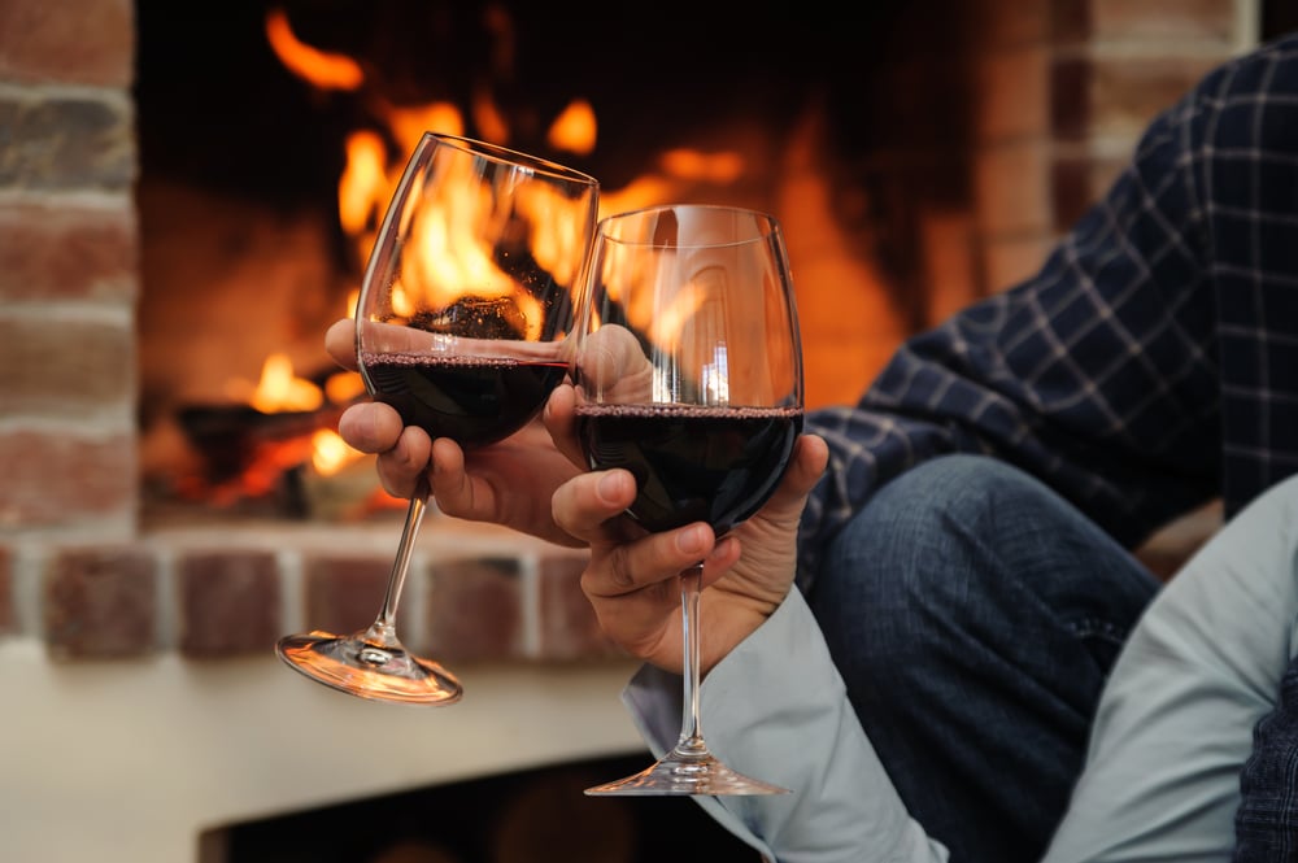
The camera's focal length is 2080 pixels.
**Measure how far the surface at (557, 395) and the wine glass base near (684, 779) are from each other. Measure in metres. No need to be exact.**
About 0.17 m.

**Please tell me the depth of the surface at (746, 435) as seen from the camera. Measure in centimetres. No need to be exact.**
About 78 cm.

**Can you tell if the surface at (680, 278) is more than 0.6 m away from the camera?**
Yes.

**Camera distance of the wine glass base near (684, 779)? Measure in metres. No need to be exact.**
About 0.78 m.

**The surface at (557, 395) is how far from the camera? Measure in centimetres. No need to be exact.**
About 86 cm.

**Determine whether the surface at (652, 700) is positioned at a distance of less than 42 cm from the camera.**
No.

